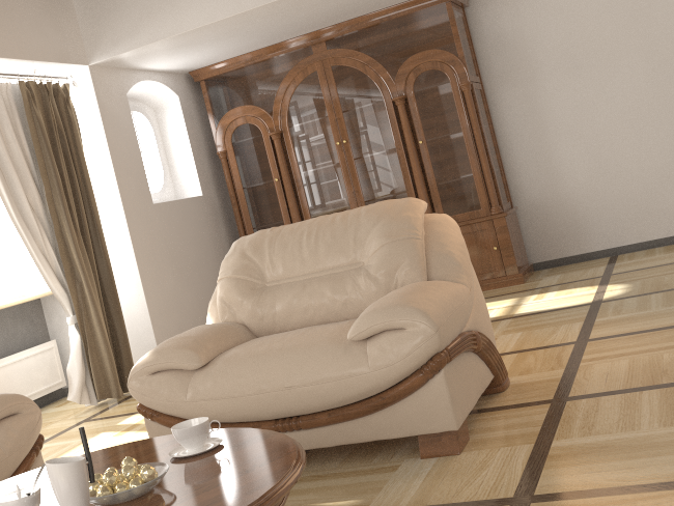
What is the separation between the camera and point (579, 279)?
6.56 m

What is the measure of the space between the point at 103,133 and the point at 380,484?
13.5ft

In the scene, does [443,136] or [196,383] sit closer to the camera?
[196,383]

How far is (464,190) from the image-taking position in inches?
280

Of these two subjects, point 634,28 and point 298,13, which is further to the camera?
point 634,28

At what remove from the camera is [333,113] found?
24.2 ft

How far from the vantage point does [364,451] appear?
355cm

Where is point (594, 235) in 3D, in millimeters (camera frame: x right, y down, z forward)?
(2032, -140, 7388)

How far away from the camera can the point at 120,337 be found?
6.27 m

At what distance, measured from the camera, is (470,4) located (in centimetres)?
745

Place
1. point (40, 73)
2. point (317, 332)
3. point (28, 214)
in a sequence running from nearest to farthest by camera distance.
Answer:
point (317, 332) < point (28, 214) < point (40, 73)

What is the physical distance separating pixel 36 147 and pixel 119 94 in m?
1.03

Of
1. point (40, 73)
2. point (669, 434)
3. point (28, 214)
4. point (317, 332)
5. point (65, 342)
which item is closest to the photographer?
point (669, 434)

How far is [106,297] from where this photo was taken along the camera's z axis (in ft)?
20.6

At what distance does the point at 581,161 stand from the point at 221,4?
124 inches

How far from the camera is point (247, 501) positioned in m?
1.94

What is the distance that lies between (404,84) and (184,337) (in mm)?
3971

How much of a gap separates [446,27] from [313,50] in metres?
1.09

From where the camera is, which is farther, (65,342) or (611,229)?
(611,229)

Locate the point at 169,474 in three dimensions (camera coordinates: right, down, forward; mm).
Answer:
(-418, 550, 2305)

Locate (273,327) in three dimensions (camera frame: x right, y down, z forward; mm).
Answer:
(-276, 318, 3974)

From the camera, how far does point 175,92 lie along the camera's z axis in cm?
753

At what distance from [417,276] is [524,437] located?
2.64 ft
